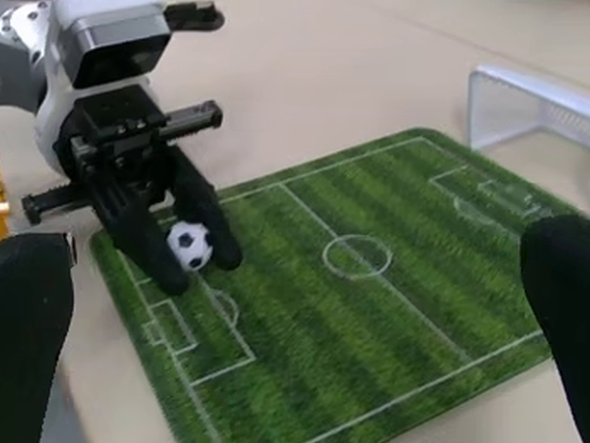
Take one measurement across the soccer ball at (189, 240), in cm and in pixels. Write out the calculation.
Actual span ≈ 2.2 cm
Edges: (180, 222), (202, 265)
Span in pixels = √((202 − 180)² + (265 − 222)²) = 48 px
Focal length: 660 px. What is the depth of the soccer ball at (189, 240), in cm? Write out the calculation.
Distance = focal length × actual span ÷ span in pixels = 660 × 2.2 ÷ 48 = 30.3 cm
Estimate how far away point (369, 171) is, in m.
0.412
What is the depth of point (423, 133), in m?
0.448
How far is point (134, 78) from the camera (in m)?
0.326
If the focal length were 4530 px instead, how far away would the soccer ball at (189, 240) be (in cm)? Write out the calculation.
Distance = focal length × actual span ÷ span in pixels = 4530 × 2.2 ÷ 48 = 207.6 cm
